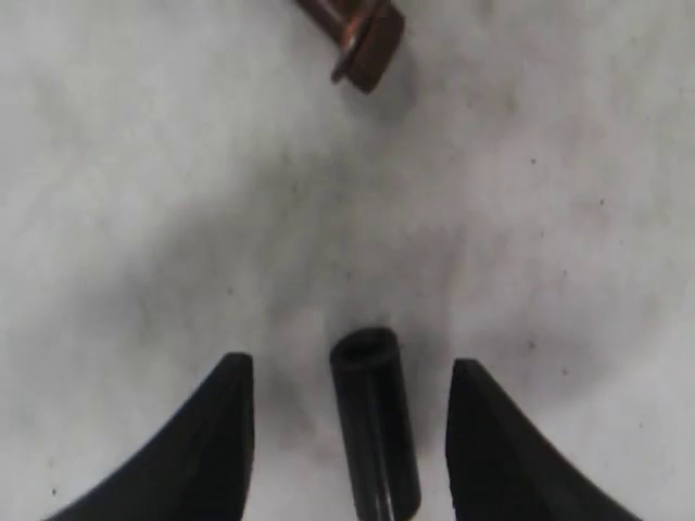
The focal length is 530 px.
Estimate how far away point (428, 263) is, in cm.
13.0
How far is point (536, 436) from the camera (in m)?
0.090
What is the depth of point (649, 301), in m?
0.140
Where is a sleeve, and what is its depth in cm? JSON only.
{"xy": [374, 424], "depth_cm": 12.2}
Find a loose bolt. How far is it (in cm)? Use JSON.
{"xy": [367, 42], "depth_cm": 10.4}
